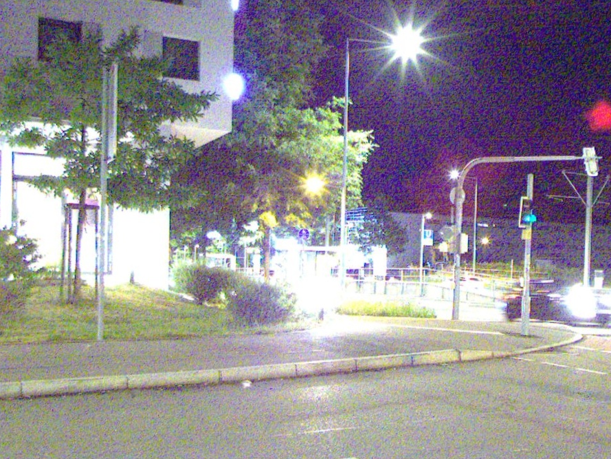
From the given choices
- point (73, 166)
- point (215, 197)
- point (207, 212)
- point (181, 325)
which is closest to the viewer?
point (181, 325)

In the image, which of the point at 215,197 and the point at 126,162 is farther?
the point at 215,197

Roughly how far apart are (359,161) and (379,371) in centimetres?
2639

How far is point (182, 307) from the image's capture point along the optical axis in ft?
45.8

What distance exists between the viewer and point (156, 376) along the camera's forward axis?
24.5ft

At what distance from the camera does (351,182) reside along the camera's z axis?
1305 inches

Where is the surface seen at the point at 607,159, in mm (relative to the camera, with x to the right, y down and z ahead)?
(15442, -3429, 34749)

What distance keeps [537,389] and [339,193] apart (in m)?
21.1

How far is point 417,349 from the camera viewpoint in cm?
1011

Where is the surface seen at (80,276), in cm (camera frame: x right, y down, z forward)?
(-551, 111, 1657)

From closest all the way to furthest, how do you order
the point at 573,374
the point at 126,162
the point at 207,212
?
the point at 573,374
the point at 126,162
the point at 207,212

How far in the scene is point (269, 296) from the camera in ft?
40.6

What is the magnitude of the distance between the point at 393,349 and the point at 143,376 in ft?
12.7

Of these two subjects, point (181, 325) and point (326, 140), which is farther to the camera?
point (326, 140)

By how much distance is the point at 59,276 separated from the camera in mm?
14823

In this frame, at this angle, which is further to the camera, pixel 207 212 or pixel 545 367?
pixel 207 212

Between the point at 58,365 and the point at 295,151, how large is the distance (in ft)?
73.7

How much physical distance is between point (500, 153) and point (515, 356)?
13.6m

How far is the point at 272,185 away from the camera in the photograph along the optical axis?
30.9 metres

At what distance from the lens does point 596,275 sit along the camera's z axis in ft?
196

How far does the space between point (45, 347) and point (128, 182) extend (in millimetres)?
6237

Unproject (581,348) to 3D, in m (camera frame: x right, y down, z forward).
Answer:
(5.03, 2.07, 12.20)

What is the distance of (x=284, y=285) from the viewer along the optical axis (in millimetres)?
12943
